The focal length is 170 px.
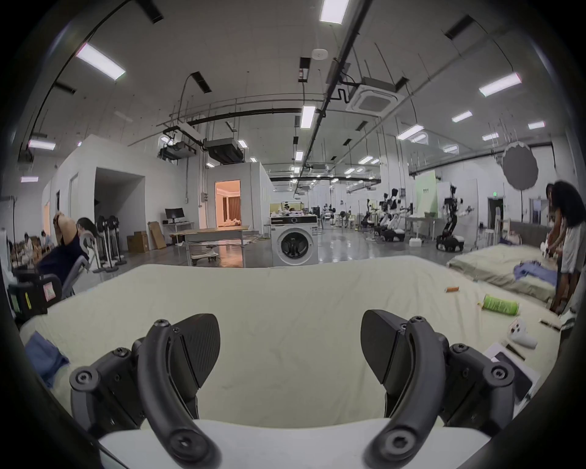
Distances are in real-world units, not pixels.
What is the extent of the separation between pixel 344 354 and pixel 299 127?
357.78 inches

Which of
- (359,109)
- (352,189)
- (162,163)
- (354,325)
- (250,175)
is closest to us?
(354,325)

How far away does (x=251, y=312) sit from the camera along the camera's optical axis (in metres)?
0.520

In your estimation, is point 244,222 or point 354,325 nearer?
point 354,325

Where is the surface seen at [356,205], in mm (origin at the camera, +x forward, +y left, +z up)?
(8070, -3108, 1422)

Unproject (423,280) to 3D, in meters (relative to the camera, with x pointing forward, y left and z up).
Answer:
(0.637, -0.603, -0.208)

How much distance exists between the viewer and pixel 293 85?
4.340m

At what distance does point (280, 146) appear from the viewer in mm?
8840

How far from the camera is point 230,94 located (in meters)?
4.504

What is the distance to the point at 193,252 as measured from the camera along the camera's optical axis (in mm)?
4301

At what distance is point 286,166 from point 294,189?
1.668 meters

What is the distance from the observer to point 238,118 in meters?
6.243

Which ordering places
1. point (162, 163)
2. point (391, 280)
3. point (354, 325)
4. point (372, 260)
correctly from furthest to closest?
point (162, 163), point (372, 260), point (391, 280), point (354, 325)

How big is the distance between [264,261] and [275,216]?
1351 millimetres

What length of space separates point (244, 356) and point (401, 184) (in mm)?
7729

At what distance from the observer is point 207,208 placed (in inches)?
266.16

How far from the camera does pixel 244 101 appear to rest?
4.831m

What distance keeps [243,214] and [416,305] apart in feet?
22.863

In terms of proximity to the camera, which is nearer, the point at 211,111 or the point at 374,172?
the point at 211,111

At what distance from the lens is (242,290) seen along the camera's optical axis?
692 mm

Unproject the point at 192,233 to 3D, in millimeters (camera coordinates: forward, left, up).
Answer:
(1795, 1167, 18)

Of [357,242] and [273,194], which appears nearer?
[357,242]

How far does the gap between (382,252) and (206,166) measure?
23.362 feet
